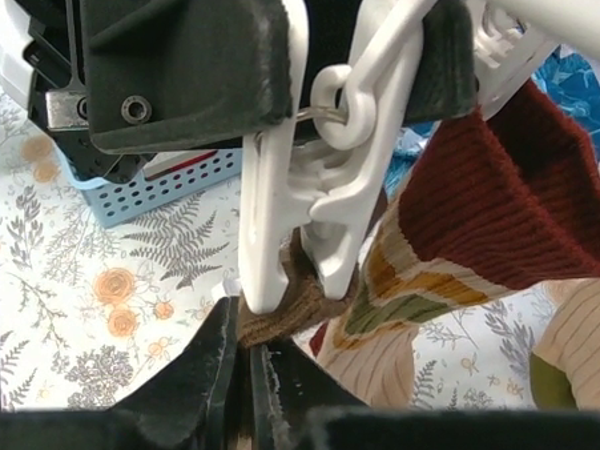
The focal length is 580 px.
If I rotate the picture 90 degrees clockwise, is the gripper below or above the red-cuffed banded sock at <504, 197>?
Above
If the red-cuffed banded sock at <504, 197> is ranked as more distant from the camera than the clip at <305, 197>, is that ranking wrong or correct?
Correct
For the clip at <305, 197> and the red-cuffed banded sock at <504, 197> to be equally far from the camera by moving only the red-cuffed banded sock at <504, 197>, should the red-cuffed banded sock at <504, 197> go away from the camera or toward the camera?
Toward the camera
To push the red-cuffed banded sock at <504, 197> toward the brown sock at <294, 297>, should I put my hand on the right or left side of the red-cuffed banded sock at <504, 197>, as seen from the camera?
Right
